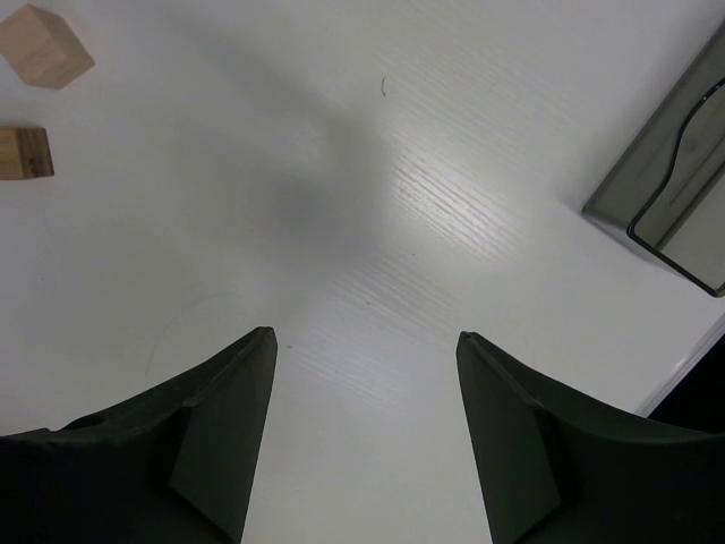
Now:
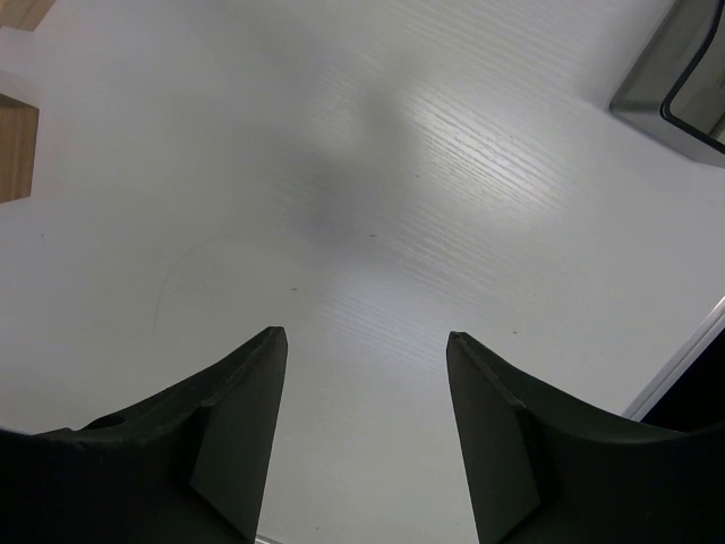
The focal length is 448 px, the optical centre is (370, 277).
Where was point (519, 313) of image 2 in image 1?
hidden
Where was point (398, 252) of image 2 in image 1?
[388, 320]
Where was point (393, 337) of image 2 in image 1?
[376, 396]
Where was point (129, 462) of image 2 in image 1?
on the gripper
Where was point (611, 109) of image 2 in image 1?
[583, 213]
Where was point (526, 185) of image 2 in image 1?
[507, 270]
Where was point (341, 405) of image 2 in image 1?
[320, 458]
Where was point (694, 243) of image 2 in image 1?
[644, 329]
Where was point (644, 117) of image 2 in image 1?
[611, 228]
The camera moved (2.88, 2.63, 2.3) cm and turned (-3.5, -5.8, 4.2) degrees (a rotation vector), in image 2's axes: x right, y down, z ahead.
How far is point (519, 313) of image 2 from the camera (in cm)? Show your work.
Same point in image 1: hidden, so can't triangulate
Estimated depth: about 31.7 cm
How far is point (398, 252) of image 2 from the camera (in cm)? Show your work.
Same point in image 1: (388, 320)
Lens distortion: small
Corrected for the turn = (388, 320) rotated by (3.5, 5.8, -4.2) degrees = (436, 290)
Parallax in x = 436 - 398 = 38 px
Pixels from centre = 436 - 370 = 66 px
Depth = (focal length * move right - pixels from centre * move ahead) / parallax = (448 * 2.88 - 66 * 2.3) / 38 = (1290.24 - 151.8) / 38 = 1138.44 / 38 = 30.0 cm
